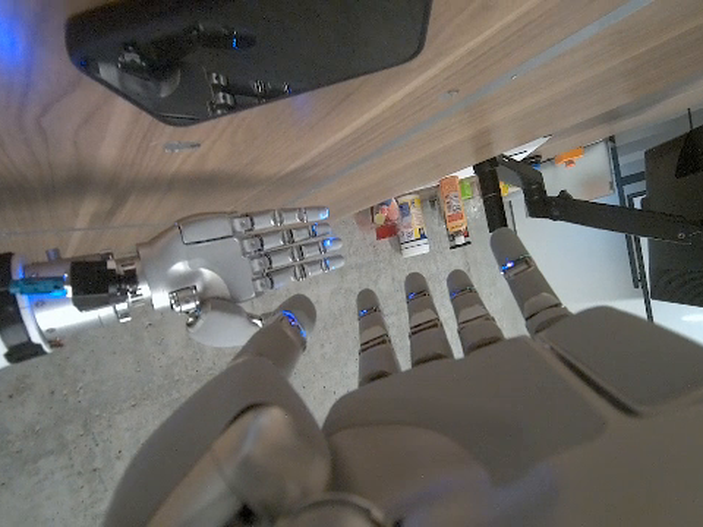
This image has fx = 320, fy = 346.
**depth check: the phone at (249,53) vs the surface at (403,92), which is farther**
the surface at (403,92)

**Which one is less deep in the scene, the surface at (101,335) or the surface at (500,82)?**
the surface at (500,82)

**What's the distance to the surface at (136,368) from the camera position in cm?**
~67.5 centimeters

**Give me the depth of the surface at (570,114). Answer in cm.**
~42.4 centimeters

**What depth does the camera see the surface at (12,375) at in cm?**
~59.2 centimeters

**the surface at (630,270) further than 270 centimeters from cam
True or false?**
false

**So how far is the phone at (249,53) from the surface at (136,368) in cm?**
~69.9 centimeters

